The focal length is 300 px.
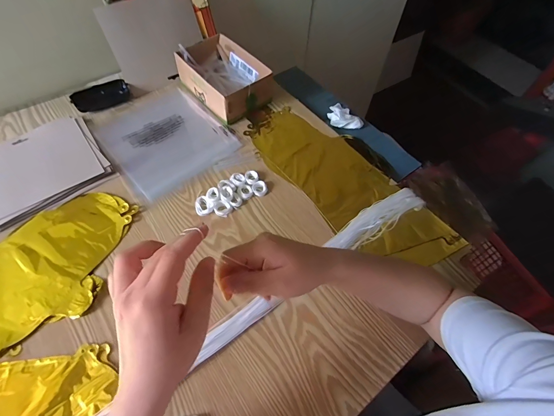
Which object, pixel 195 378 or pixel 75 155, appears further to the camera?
pixel 75 155

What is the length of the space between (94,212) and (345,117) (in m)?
0.515

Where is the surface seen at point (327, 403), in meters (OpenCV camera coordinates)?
(0.063, 0.244, 0.381)

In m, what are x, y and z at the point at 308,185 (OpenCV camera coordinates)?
(0.058, -0.042, 0.558)

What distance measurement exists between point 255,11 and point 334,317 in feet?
2.518

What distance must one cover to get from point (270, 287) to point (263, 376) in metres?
0.195

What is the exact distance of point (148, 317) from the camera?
0.676 ft

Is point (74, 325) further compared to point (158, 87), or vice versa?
point (158, 87)

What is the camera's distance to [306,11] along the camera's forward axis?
0.892 metres

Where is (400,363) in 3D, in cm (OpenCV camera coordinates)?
(16.6, 20.9, 40.8)

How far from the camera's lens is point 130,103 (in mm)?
659

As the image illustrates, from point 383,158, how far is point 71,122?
62.7 centimetres

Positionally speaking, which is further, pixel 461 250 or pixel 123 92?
pixel 123 92

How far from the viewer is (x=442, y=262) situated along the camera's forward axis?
1.609 feet

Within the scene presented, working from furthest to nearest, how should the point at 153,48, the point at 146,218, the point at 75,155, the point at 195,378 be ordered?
the point at 153,48 > the point at 75,155 > the point at 146,218 > the point at 195,378

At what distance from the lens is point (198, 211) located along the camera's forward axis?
1.681 feet

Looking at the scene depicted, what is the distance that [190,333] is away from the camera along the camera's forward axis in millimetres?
224

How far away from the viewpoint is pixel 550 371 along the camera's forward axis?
239mm

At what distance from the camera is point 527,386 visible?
24.1 cm

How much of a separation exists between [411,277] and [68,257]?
19.09 inches

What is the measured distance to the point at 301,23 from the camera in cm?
90.1

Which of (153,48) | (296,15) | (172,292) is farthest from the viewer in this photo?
(296,15)

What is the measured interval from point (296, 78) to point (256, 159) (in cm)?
27.7
